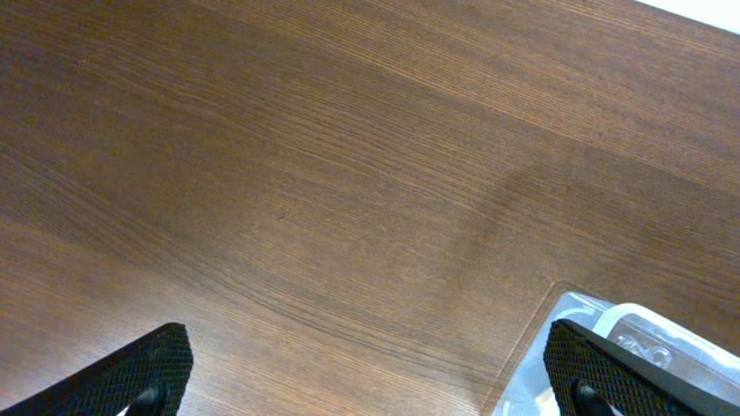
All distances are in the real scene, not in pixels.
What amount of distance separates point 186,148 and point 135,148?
0.055 meters

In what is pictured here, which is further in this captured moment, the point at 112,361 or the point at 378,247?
the point at 378,247

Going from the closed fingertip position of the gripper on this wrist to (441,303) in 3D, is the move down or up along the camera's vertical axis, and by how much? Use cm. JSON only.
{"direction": "down", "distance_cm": 6.1}

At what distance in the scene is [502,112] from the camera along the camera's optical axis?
0.374 m

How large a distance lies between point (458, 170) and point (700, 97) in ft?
0.811

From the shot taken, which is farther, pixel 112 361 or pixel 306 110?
pixel 306 110

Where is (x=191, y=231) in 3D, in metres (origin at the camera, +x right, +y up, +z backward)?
(-0.187, -0.023, -0.386)

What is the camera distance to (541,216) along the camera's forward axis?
37.1cm

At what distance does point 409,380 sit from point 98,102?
434 millimetres

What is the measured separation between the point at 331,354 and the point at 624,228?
31.8cm

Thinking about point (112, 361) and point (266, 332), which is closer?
point (112, 361)

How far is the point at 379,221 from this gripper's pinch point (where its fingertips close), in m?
0.284

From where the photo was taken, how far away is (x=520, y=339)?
14.63 inches

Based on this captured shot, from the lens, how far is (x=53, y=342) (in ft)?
1.288

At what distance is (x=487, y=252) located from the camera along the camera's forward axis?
0.373m

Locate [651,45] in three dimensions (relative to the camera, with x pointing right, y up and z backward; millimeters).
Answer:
(277, 162, -368)

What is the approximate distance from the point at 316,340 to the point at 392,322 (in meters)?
0.080

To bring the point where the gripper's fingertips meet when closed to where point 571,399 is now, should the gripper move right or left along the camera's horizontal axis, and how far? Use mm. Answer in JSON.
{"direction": "right", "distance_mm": 47}

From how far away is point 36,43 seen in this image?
1.296 feet

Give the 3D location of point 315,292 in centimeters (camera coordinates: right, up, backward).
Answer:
(-5.8, -8.5, -38.1)

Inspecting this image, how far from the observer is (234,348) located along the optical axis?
38.4 centimetres

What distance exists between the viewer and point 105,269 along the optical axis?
39.0 centimetres

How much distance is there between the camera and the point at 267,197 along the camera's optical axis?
1.257 ft

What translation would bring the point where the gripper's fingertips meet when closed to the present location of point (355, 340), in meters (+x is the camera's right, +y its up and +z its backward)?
(-0.016, -0.099, -0.283)

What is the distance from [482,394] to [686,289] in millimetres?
225
